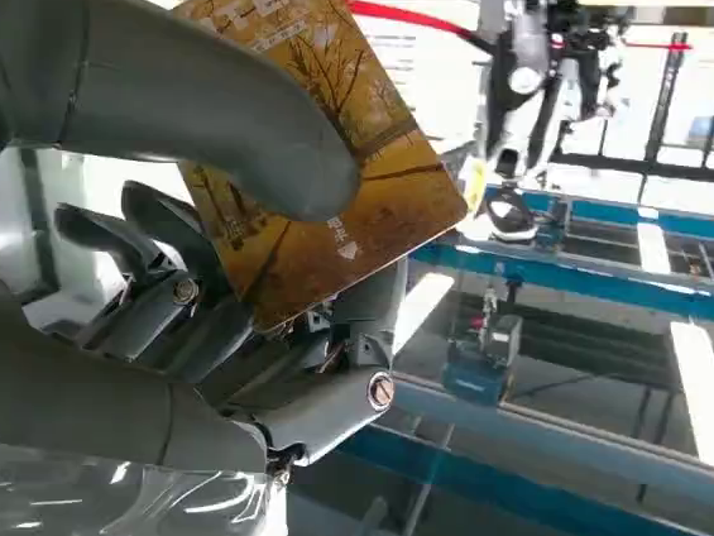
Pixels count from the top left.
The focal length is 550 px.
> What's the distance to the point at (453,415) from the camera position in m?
about 2.68 m
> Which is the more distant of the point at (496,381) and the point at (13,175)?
the point at (13,175)
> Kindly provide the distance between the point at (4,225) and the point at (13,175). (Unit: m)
about 0.42 m
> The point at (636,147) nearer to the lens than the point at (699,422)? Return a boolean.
false
